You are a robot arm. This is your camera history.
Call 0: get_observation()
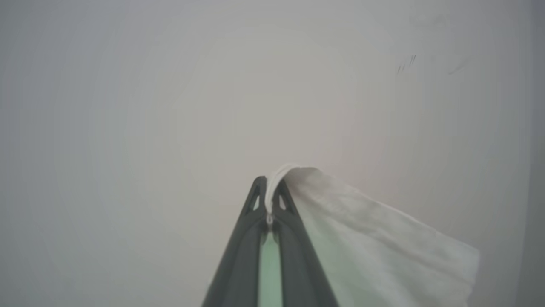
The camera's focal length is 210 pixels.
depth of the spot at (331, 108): 353 mm.
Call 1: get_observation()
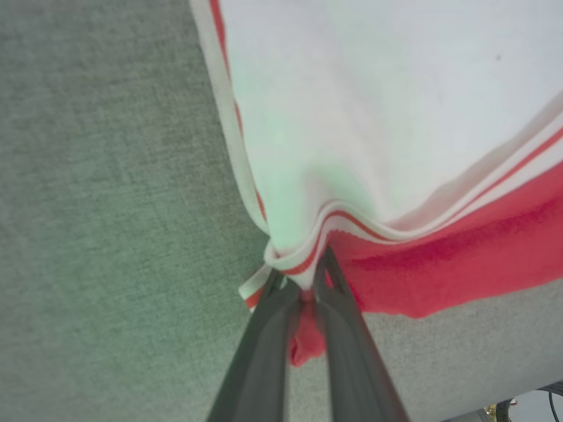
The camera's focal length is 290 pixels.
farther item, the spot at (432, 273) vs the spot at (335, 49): The spot at (432, 273).
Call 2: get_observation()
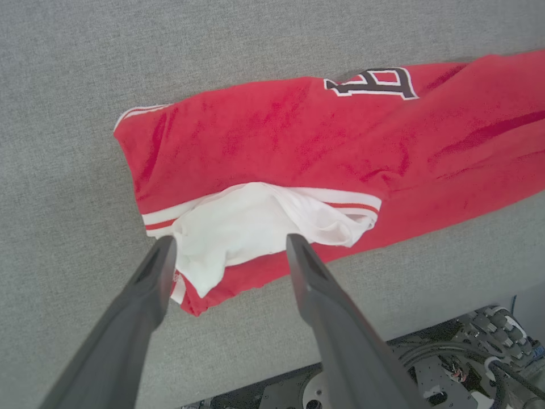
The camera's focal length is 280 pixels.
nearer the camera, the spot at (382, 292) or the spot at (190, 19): The spot at (190, 19).
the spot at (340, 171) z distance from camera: 193 mm.
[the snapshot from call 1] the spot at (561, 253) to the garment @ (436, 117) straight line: 89 mm.
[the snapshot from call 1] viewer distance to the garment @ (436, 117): 75 mm.
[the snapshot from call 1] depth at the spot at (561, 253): 104 mm.
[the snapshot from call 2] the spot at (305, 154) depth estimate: 188 mm.
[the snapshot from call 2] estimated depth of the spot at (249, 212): 167 mm.
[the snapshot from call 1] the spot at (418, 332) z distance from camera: 125 mm.
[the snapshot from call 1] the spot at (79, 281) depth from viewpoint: 91 mm.
